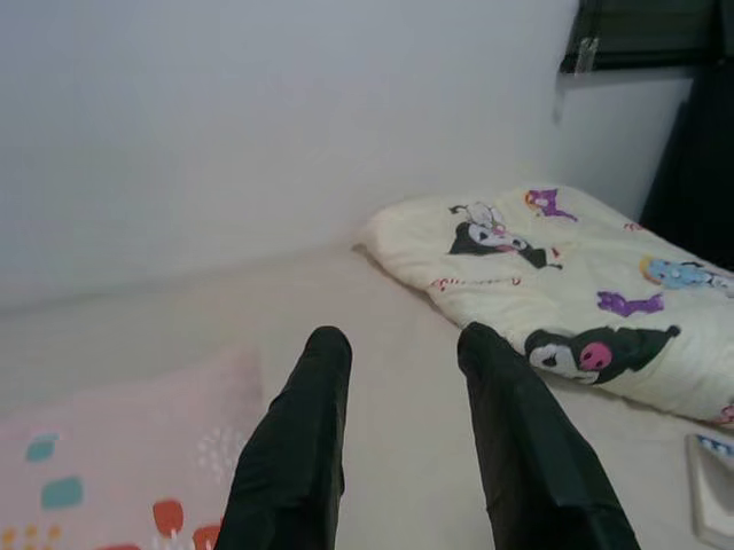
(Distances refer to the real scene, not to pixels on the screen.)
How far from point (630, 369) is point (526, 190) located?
57.8 centimetres

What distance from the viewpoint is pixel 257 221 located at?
843 mm

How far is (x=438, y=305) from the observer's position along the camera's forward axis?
80.0cm

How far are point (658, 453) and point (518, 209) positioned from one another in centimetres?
58.8

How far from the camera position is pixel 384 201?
0.97 meters

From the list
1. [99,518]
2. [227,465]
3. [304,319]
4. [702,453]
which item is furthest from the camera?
[304,319]

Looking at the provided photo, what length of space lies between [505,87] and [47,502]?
101.0cm

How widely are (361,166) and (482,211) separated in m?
0.28

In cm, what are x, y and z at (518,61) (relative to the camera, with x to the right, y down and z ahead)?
(30.8, -45.4, 98.2)

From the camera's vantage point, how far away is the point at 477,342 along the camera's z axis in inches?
3.86

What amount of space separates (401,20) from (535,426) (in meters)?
0.88

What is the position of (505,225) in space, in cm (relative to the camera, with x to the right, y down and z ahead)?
(28.0, -10.9, 99.2)

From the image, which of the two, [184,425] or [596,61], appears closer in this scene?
[184,425]

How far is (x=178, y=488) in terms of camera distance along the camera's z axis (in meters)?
0.35

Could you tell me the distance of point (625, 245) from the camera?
3.254 feet

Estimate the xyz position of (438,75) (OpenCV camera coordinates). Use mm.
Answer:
(127, -386, 894)

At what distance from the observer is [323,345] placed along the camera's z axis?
0.10 meters

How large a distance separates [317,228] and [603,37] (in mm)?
800

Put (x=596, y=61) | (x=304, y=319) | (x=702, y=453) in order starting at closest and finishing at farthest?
(x=702, y=453) < (x=304, y=319) < (x=596, y=61)

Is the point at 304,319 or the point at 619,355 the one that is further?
the point at 304,319

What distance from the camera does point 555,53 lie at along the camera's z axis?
102.8cm

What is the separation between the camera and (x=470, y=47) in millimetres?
902
